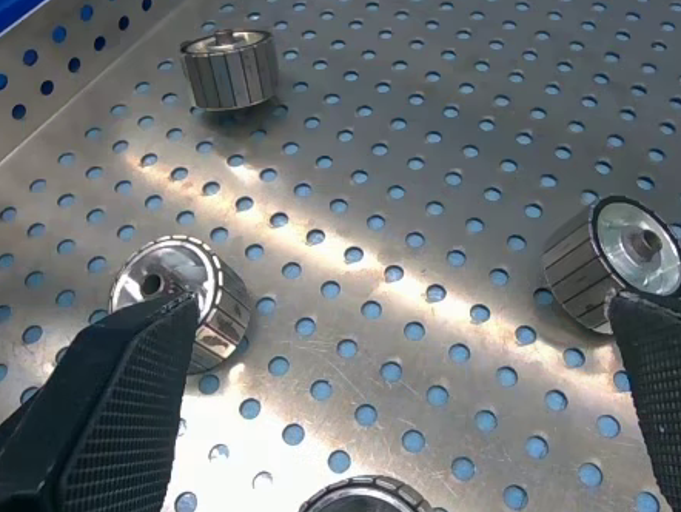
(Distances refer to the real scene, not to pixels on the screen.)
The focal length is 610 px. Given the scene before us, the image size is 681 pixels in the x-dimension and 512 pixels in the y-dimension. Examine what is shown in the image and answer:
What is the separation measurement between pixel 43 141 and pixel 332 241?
5.10 inches

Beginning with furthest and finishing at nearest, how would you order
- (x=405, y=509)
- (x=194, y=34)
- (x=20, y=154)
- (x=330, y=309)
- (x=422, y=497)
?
1. (x=194, y=34)
2. (x=20, y=154)
3. (x=330, y=309)
4. (x=422, y=497)
5. (x=405, y=509)

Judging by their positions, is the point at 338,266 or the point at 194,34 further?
the point at 194,34

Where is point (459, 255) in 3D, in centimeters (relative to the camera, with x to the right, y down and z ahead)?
(4.3, 0.0, 21.7)

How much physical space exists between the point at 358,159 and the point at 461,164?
41 millimetres

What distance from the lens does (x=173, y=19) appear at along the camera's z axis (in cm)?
29.0

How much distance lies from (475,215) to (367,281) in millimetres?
49

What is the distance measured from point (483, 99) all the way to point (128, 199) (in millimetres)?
151

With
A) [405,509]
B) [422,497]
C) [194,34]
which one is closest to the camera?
[405,509]

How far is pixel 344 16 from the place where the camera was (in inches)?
11.37

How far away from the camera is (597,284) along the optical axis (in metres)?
0.180

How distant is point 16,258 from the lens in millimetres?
217

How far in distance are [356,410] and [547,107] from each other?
0.153 m

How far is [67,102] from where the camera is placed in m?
0.258

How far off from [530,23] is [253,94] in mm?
141

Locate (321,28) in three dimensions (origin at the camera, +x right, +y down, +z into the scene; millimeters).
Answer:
(-9, -108, 285)

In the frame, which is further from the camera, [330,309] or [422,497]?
[330,309]

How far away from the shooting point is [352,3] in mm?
294

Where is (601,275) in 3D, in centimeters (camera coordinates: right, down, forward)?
(7.6, 0.6, 17.8)

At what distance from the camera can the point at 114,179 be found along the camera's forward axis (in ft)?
0.775

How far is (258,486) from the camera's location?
0.176 meters

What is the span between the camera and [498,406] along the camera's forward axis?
18.7 cm

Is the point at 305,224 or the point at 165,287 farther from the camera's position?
the point at 305,224
